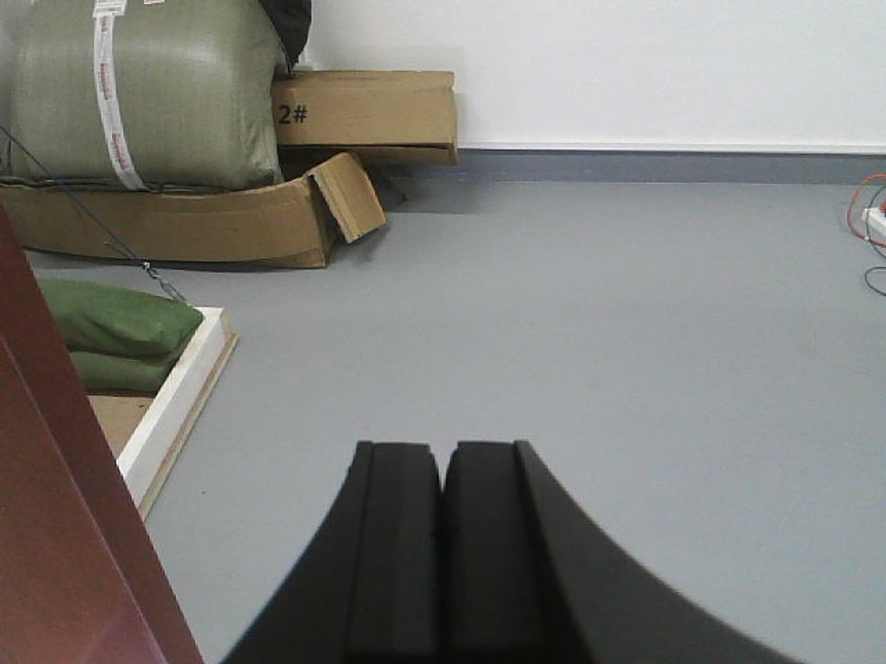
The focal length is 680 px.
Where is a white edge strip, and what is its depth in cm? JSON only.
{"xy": [143, 455], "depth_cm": 122.8}
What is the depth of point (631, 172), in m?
2.234
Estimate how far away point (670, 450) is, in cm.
131.9
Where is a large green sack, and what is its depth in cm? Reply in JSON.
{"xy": [195, 61], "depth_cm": 161.9}
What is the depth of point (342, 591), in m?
0.088
